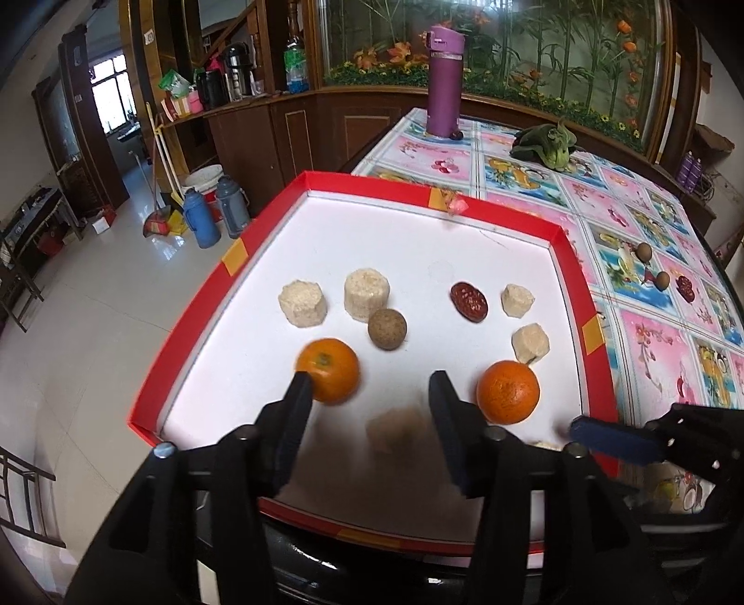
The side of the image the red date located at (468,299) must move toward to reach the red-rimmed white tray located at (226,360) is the left.
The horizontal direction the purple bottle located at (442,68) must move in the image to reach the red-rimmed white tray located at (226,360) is left.
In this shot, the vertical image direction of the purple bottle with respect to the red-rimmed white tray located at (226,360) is up.
